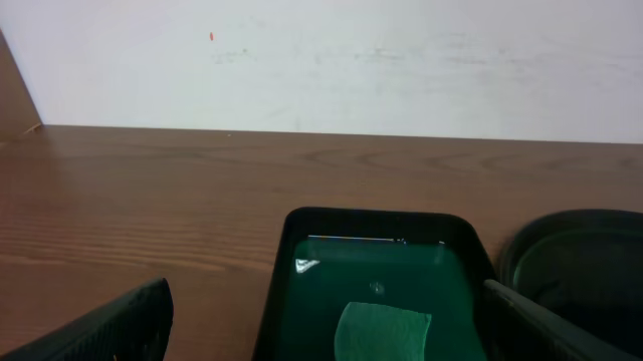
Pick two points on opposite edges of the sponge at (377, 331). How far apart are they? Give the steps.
True size ≈ 6.6 cm
Endpoints: (336, 331), (427, 331)
Apparent size = 427 - 336 = 91 px
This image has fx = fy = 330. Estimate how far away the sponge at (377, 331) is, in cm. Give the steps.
Distance from the camera = focal length · true size / apparent size = 330 · 6.6 / 91 = 23.9 cm
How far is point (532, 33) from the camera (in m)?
0.525
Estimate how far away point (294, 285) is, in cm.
30.0
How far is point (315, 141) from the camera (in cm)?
57.8
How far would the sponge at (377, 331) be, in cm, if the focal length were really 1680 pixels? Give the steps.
Distance from the camera = focal length · true size / apparent size = 1680 · 6.6 / 91 = 121.8 cm
